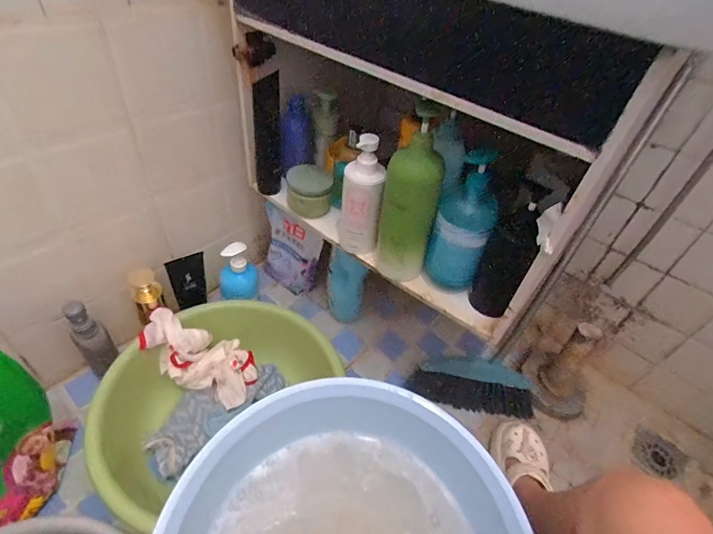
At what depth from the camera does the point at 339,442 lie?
0.551m

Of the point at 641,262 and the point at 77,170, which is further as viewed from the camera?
the point at 641,262

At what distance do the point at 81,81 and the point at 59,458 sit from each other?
24.80 inches

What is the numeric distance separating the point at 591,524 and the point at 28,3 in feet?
2.833

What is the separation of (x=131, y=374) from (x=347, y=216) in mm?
502

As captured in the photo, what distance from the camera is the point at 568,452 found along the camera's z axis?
87.5 cm

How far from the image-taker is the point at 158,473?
660mm

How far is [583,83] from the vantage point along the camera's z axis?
1.170 ft

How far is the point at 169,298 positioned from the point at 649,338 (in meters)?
1.095

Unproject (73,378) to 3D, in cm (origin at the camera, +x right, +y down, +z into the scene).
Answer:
(-58.5, 23.0, 79.8)

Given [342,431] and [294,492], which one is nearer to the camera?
[294,492]

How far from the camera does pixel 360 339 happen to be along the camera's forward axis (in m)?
0.951

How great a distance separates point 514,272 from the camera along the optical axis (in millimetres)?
555

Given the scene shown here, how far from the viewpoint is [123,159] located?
647 millimetres

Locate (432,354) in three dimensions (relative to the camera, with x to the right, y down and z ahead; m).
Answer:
(0.190, 0.220, 0.967)

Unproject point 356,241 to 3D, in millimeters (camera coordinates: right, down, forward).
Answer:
(0, -44, 665)

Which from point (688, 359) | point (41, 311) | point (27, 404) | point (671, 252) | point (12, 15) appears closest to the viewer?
point (12, 15)

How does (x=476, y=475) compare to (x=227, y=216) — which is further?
(x=227, y=216)

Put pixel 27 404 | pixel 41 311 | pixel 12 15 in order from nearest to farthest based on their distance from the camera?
1. pixel 12 15
2. pixel 27 404
3. pixel 41 311

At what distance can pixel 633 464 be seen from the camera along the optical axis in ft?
2.828

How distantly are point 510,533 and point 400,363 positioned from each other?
0.528m

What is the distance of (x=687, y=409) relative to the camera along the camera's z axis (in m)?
0.949

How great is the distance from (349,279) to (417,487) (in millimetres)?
494
